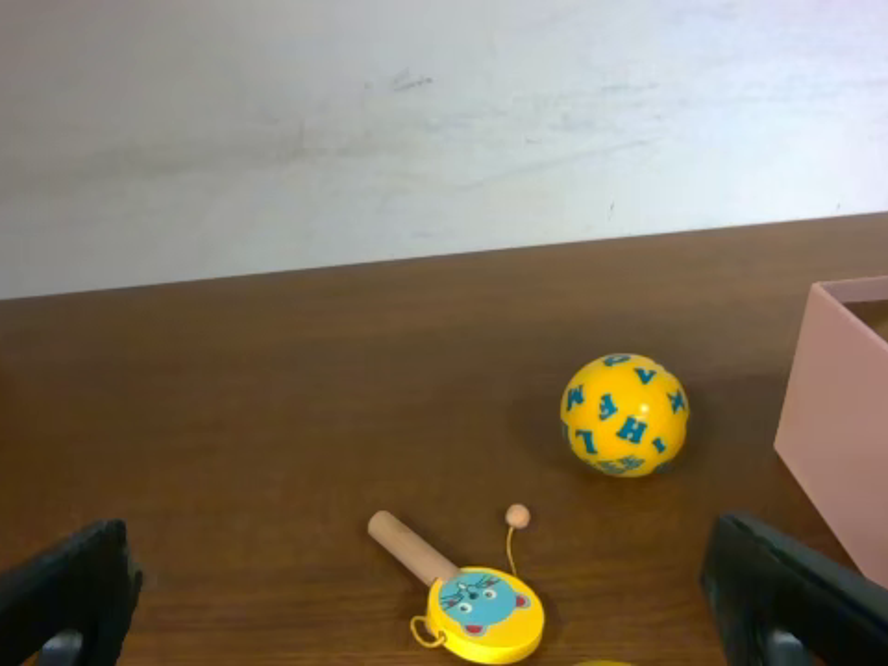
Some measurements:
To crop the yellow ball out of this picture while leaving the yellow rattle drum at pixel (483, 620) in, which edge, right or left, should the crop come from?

right

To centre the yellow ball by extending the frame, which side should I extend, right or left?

right

